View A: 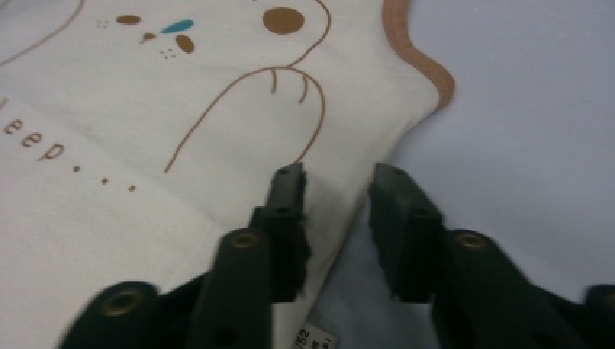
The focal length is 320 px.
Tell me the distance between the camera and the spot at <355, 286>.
Measured from the camera, the spot at <355, 286> is 3.8 in away.
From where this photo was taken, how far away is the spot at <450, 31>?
The camera sees the spot at <450, 31> at a depth of 5.7 in.
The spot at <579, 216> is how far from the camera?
From the viewpoint of this photo, the spot at <579, 216> is 4.0 in away.
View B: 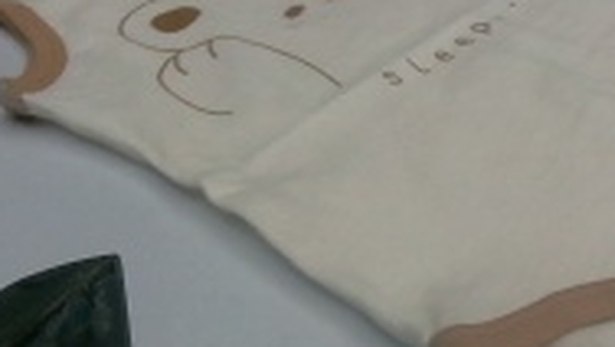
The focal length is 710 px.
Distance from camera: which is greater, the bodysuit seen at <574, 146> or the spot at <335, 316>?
Of the bodysuit seen at <574, 146> and the spot at <335, 316>, the more distant from the viewpoint is the bodysuit seen at <574, 146>.
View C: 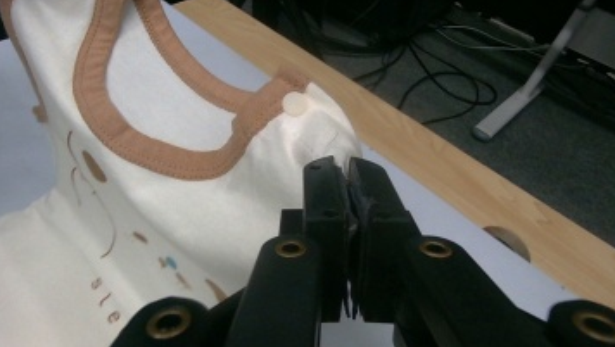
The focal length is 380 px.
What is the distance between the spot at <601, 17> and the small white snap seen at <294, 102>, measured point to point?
A string stretched from the spot at <601, 17> to the small white snap seen at <294, 102> would measure 63.2 in.
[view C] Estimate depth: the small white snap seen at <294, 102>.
The estimated depth of the small white snap seen at <294, 102> from the camera is 4.3 in.
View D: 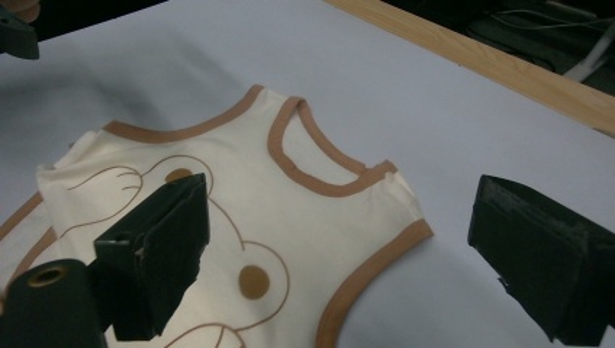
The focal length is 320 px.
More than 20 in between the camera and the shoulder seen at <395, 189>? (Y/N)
N
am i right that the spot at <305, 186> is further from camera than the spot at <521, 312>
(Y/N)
Y
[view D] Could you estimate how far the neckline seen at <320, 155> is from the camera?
The picture puts the neckline seen at <320, 155> at a depth of 10.6 in.
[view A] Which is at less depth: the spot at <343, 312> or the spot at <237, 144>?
The spot at <343, 312> and the spot at <237, 144> differ in depth, and the closer of them is the spot at <343, 312>.
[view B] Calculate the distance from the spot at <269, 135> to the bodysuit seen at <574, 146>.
Going straight from the spot at <269, 135> to the bodysuit seen at <574, 146> covers 4.0 in.
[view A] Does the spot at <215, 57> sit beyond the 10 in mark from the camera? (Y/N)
N
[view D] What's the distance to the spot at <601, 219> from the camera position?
The spot at <601, 219> has a depth from the camera of 8.7 in.
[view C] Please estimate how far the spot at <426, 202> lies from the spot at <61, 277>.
The distance of the spot at <426, 202> from the spot at <61, 277> is about 11.7 in.
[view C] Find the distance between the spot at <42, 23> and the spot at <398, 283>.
The straight-line distance between the spot at <42, 23> and the spot at <398, 283> is 7.2 in.
